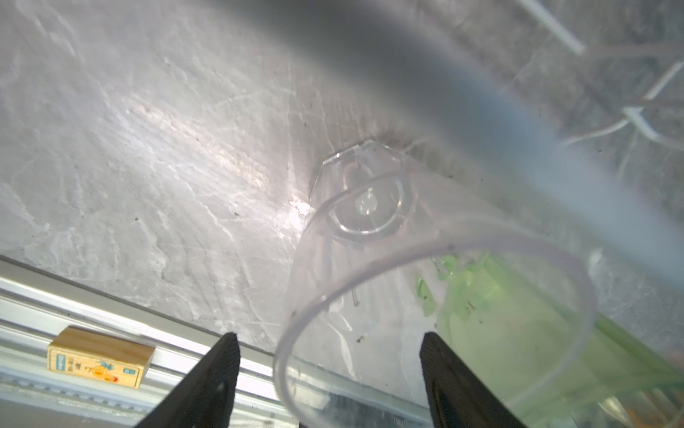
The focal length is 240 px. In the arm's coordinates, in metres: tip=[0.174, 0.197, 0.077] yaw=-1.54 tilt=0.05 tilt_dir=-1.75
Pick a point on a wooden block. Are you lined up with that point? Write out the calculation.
Wooden block: pixel (86, 354)
Going straight down, the gripper lands at: (326, 240)
Gap right in the image ≈ -0.168 m
Gap up in the image ≈ -0.076 m
Image right, in the arm's axes = (cos(yaw), sin(yaw)) = (cos(-1.54), sin(-1.54)) = (0.031, -1.000)
Image up, in the arm's axes = (-sin(yaw), cos(yaw)) = (1.000, 0.031)
Move = gap right · image right + gap up · image up = -0.168 · (0.031, -1.000) + (-0.076) · (1.000, 0.031) = (-0.081, 0.166) m
Goal = tip + move = (0.174, 0.197) + (-0.081, 0.166) = (0.093, 0.363) m
Distance to move = √((-0.081)² + 0.166²) = 0.185 m
Lined up (within 0.02 m)? 0.185 ≥ 0.02, so no
